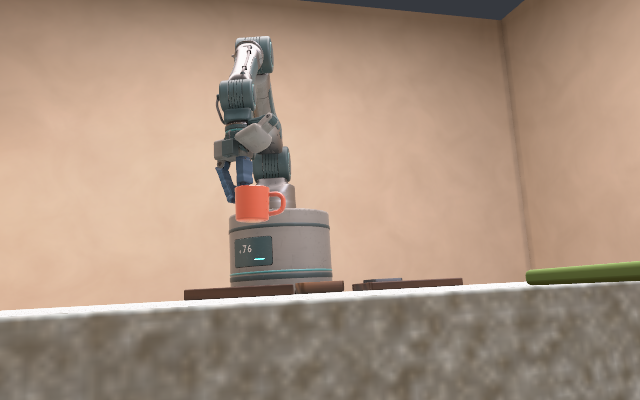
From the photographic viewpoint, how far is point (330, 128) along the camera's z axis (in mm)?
3844

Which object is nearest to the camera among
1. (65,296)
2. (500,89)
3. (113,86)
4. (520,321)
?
(520,321)

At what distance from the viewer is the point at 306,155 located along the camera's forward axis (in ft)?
12.327

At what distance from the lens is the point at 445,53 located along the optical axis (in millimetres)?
4225

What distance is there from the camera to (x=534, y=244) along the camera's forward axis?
4.036 meters

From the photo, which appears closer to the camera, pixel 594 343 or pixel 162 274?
pixel 594 343

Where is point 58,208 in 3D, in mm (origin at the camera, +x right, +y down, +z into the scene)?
(-1604, 52, 3263)

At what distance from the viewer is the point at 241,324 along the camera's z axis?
17.3cm

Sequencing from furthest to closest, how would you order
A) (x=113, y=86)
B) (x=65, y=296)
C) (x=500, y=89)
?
(x=500, y=89), (x=113, y=86), (x=65, y=296)

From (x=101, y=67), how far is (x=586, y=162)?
10.691 feet

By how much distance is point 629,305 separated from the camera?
214mm

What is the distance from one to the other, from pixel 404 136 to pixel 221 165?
2941 mm

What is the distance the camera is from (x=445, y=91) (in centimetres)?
416.1

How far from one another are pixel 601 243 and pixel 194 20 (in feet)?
10.178

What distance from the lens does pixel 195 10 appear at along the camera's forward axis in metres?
3.730

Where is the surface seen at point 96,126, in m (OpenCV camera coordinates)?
(-1.433, -0.471, 3.411)

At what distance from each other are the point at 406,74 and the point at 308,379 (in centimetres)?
410.6

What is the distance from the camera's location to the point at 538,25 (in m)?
3.979

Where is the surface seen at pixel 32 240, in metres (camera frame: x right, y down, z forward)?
(-1.725, 0.243, 3.193)

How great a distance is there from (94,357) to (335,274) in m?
3.533

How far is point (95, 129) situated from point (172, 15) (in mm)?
964

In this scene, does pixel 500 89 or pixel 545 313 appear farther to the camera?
pixel 500 89
